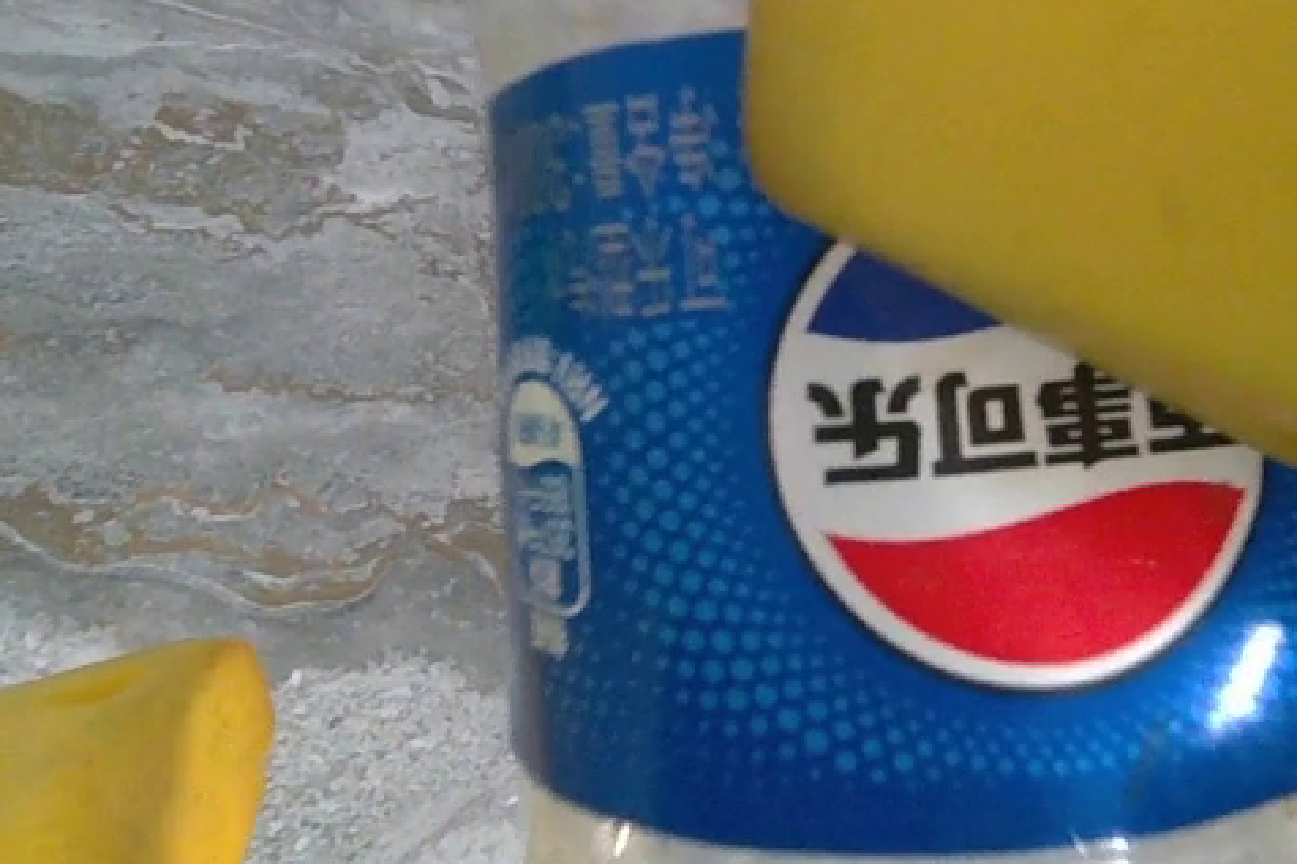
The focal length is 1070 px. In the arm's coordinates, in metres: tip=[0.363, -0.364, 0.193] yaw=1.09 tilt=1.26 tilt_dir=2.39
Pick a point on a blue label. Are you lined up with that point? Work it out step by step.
Blue label: pixel (955, 538)
Going straight down, the gripper lands: below the picture
Gap right in the picture ≈ -0.023 m
Gap up in the picture ≈ -0.010 m (measured parallel to the ground, though from here the point appears above the landing spot)
Picture right, in the arm's axes = (cos(yaw), sin(yaw)) = (cos(1.09), sin(1.09)) = (0.462, 0.887)
Picture up, in the arm's axes = (-sin(yaw), cos(yaw)) = (-0.887, 0.462)
Move = gap right × picture right + gap up × picture up = -0.023 × (0.462, 0.887) + (-0.010) × (-0.887, 0.462) = (-0.002, -0.025) m
Goal = tip + move = (0.363, -0.364) + (-0.002, -0.025) = (0.361, -0.389) m
Distance to move = √((-0.002)² + (-0.025)²) = 0.025 m
Lined up (within 0.02 m)? 0.025 ≥ 0.02, so no
